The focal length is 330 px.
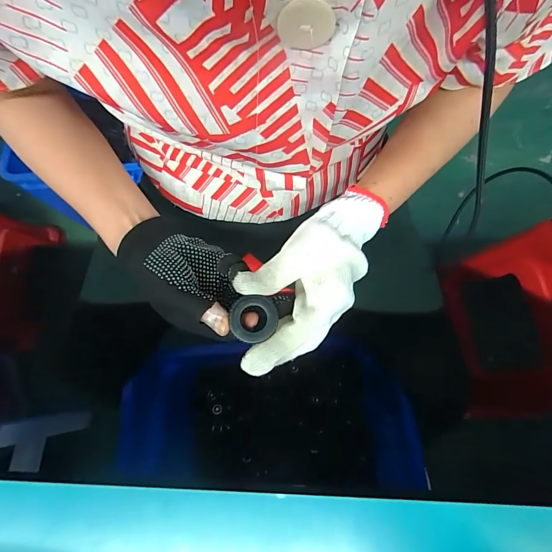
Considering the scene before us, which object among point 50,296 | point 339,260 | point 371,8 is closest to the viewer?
point 371,8

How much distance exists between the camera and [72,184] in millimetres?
292

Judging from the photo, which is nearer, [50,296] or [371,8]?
[371,8]

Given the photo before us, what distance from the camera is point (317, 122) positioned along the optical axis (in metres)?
0.217

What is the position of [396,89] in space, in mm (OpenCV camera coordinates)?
(85, -133, 225)

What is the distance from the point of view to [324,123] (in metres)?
0.215

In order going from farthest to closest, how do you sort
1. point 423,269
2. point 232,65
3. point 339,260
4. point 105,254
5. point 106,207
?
point 423,269, point 105,254, point 106,207, point 339,260, point 232,65

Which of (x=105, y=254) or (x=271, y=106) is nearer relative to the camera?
(x=271, y=106)

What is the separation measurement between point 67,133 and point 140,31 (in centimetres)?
15.7

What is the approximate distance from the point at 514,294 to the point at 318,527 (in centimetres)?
51.8

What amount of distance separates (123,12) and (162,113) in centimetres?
5.3

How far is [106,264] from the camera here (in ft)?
1.626

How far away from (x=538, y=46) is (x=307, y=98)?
0.207 metres

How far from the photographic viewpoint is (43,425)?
80.5cm

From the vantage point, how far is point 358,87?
7.81 inches

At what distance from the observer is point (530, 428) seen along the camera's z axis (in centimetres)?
50.3

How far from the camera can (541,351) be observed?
19.87 inches

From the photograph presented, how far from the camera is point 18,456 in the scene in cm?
74.6

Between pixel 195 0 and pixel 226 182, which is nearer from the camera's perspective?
pixel 195 0

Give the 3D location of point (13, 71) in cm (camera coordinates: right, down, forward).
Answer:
(-20.6, -16.1, 25.7)

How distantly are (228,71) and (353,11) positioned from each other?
0.081 metres

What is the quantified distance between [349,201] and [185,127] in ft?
0.459

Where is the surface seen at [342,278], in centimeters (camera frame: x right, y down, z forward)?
(5.2, 0.1, 25.4)
